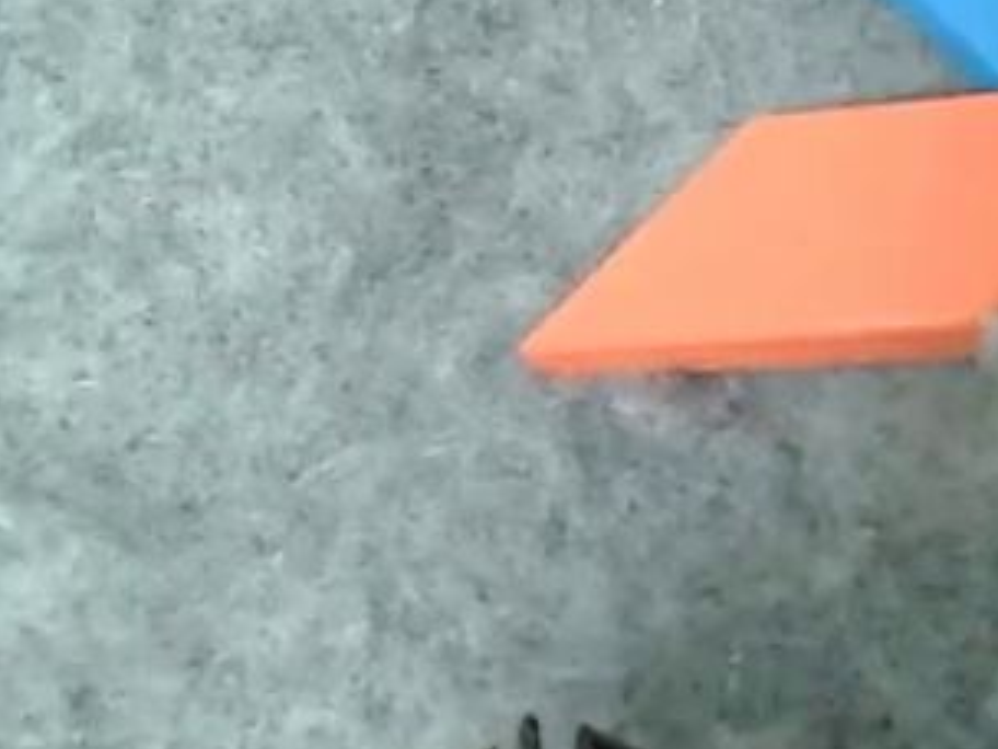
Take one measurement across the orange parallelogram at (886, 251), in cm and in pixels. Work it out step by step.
Real span ~ 2.4 cm
Opposite edges: (872, 108), (897, 359)
Apparent span = sqrt((897 - 872)**2 + (359 - 108)**2) = 252 px
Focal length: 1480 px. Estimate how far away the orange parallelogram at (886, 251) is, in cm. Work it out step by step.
Distance = focal length * real span / apparent span = 1480 * 2.4 / 252 = 14.1 cm
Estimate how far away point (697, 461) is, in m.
0.142
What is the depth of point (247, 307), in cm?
15.8
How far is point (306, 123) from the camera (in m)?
0.159
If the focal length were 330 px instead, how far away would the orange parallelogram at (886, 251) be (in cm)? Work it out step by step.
Distance = focal length * real span / apparent span = 330 * 2.4 / 252 = 3.1 cm
